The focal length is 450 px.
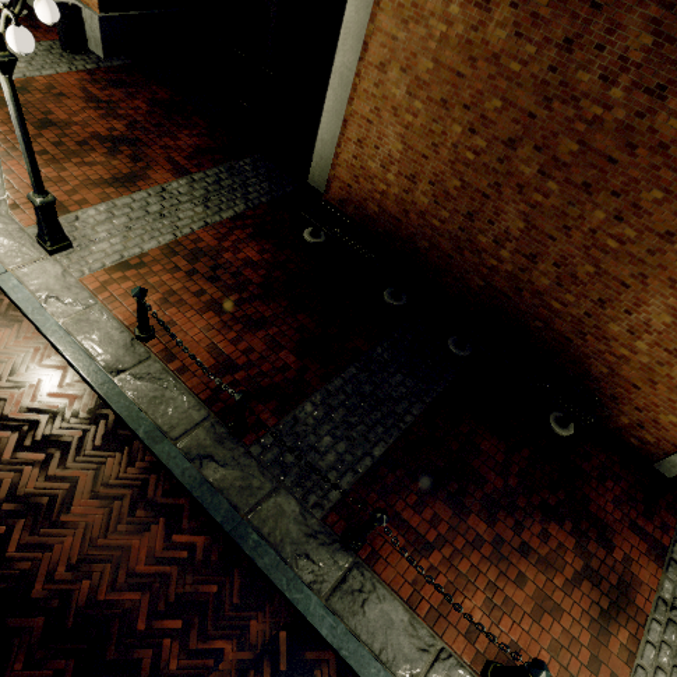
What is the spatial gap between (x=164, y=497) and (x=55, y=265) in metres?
4.07

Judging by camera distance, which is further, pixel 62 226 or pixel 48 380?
pixel 62 226

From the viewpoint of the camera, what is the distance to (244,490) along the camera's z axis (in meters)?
5.17

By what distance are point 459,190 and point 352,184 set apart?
2100 mm

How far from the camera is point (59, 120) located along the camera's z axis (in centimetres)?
916

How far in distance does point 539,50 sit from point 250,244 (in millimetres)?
4937

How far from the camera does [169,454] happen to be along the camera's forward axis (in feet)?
17.1

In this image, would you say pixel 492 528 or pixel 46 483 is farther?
pixel 492 528

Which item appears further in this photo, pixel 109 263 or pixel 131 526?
pixel 109 263

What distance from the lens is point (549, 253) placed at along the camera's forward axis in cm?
689

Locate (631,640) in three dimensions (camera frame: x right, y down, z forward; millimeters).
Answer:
(3519, 3651, 5270)

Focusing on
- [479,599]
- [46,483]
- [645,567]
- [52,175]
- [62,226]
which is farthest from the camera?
[52,175]

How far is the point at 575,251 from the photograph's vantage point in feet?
21.8

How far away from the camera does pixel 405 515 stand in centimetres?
553

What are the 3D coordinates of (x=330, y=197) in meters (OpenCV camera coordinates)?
(-0.20, -2.69, 9.00)

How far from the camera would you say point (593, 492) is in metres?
6.58

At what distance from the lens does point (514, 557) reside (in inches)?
219

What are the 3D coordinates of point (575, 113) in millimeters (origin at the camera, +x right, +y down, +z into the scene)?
(2886, -2716, 5977)

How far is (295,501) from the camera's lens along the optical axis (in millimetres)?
5246

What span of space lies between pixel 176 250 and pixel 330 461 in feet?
14.7

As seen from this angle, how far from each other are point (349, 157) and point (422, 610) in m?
7.20

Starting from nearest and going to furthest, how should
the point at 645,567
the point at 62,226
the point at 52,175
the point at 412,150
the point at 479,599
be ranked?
the point at 479,599, the point at 645,567, the point at 62,226, the point at 412,150, the point at 52,175

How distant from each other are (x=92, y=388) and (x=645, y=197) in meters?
7.32
